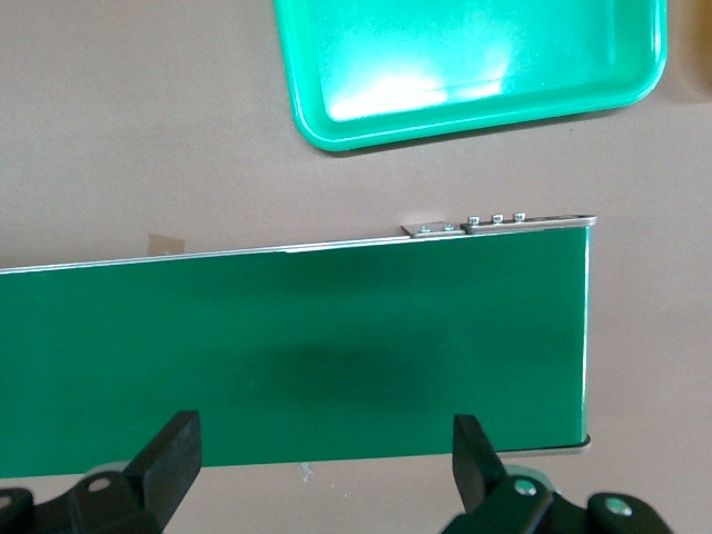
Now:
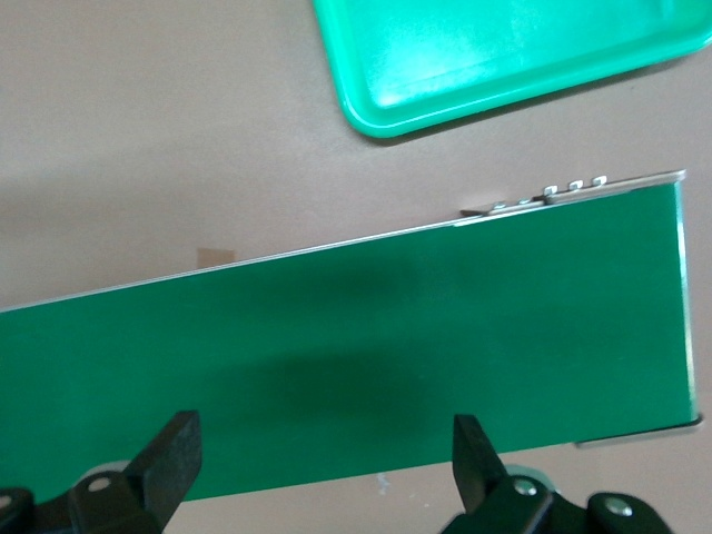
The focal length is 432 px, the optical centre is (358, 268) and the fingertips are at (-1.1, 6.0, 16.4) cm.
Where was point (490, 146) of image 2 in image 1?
[434, 168]
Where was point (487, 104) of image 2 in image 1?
[435, 129]
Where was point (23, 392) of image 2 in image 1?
out of view
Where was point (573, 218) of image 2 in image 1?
[491, 248]
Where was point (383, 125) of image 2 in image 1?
[332, 139]
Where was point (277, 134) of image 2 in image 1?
[234, 134]
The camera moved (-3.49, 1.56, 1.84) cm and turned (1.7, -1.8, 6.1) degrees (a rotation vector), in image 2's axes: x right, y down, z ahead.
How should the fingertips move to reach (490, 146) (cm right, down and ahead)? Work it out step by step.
Match in image 1: (434, 168)
Lens distortion: small
With the camera's turn undone = (434, 168) rotated by (-1.7, 1.8, -6.1) degrees = (437, 173)
Shift in x = 437 - 490 = -53 px
Pixels from centre = 437 - 358 = 79 px
Depth = (focal length * move right - pixels from centre * move ahead) / shift = (432 * (-3.49) - 79 * 1.84) / (-53) = (-1507.68 - 145.36) / (-53) = -1653.04 / (-53) = 31.2 cm
Right of the camera = (x - centre x) * depth / focal length = (490 - 358) * 31.2 / 432 = 9.5 cm
Down from the camera = (y - centre y) * depth / focal length = (146 - 268) * 31.2 / 432 = -8.8 cm
Offset = (right, down, depth) - fingertips = (9.5, -8.8, 31.2) - (-1.1, 6.0, 16.4) = (10.6, -14.8, 14.8) cm
Would closing now pinch that exact spot? no
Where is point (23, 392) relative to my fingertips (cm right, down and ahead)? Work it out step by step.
Match in image 1: out of view, so can't triangulate
Estimated depth: about 27.7 cm
Right of the camera: about -21.8 cm
Down from the camera: about 8.0 cm
Offset = (right, down, depth) - fingertips = (-21.8, 8.0, 27.7) - (-1.1, 6.0, 16.4) = (-20.7, 2.0, 11.3) cm
Would closing now pinch that exact spot? no
